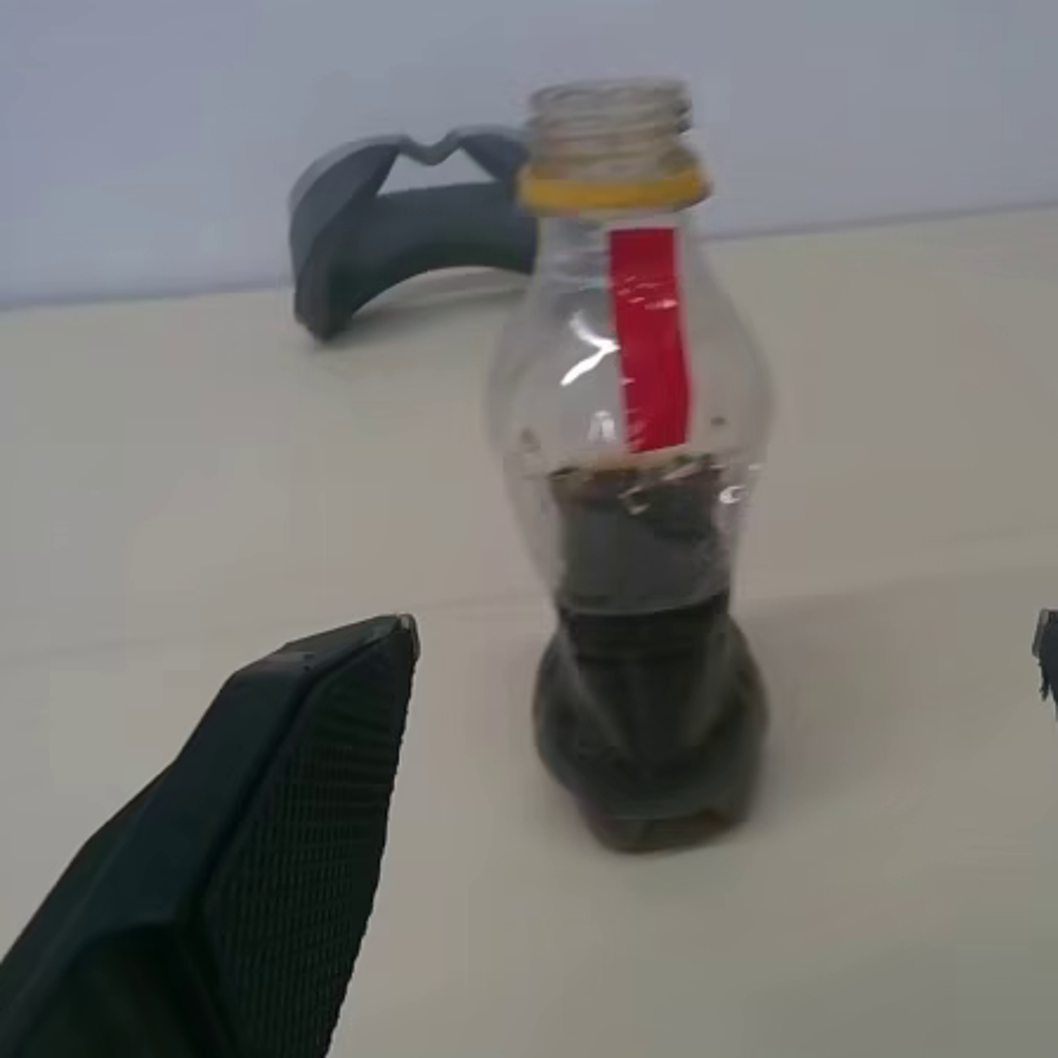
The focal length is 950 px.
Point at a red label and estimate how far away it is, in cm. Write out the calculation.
Pixel: (645, 286)
Edge pixels: (640, 230), (660, 446)
Size in the image = sqrt((660 - 640)^2 + (446 - 230)^2) = 217 px
Actual size: about 3.4 cm
Distance = focal length * actual size / size in the image = 950 * 3.4 / 217 = 14.9 cm
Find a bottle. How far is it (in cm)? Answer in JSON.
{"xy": [631, 381], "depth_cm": 14.9}
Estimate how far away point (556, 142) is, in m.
0.148
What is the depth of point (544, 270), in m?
0.156
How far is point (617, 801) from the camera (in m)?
0.202
